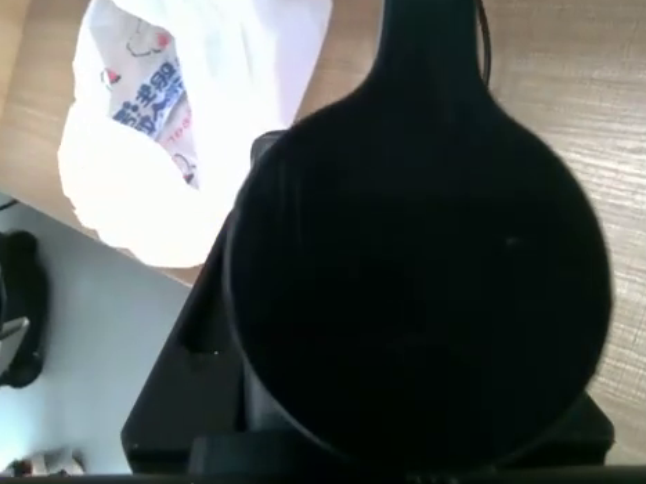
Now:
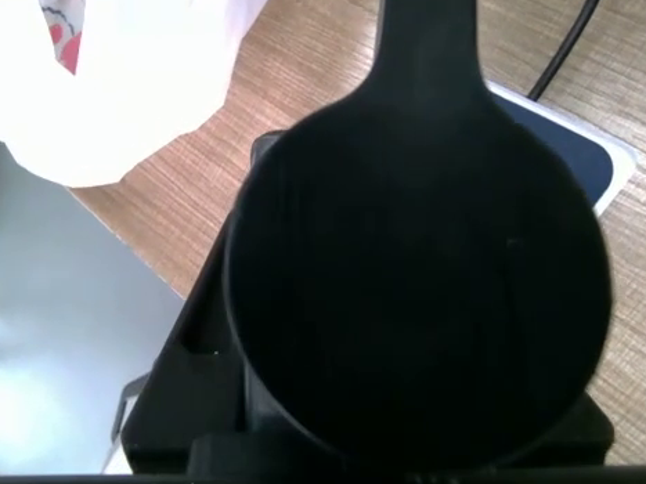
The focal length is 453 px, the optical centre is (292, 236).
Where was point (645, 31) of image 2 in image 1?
[525, 79]
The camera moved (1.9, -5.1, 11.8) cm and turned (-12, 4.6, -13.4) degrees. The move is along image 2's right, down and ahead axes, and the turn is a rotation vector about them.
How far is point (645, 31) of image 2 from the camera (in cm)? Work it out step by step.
In image 1: (525, 79)
Lens distortion: small
With the camera's turn undone = (525, 79) rotated by (12, -4.6, 13.4) degrees = (541, 33)
Disparity in x = 541 - 645 = -104 px
Pixels from centre = 541 - 292 = 249 px
Depth = (focal length × move right - pixels from centre × move ahead) / disparity = (453 × 1.9 - 249 × 11.8) / (-104) = (860.7 - 2938.2) / (-104) = -2077.5 / (-104) = 20.0 cm
